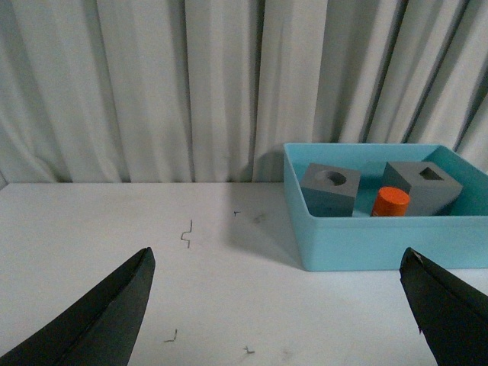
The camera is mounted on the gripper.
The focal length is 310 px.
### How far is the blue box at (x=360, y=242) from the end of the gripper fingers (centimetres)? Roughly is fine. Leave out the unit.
33

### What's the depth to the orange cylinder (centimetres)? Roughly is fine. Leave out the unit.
45

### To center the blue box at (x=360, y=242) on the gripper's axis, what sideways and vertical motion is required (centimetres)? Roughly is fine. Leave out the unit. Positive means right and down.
14, 19

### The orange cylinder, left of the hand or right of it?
right

